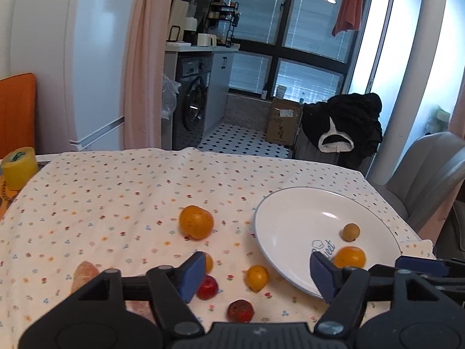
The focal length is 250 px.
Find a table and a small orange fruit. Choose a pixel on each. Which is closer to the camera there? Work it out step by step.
Table: pixel (97, 202), depth ≈ 31.2 cm
Small orange fruit: pixel (257, 277), depth ≈ 25.2 cm
Depths: 25.2 < 31.2
Closer: small orange fruit
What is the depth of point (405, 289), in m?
0.073
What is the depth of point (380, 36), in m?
1.437
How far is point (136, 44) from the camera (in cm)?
85.4
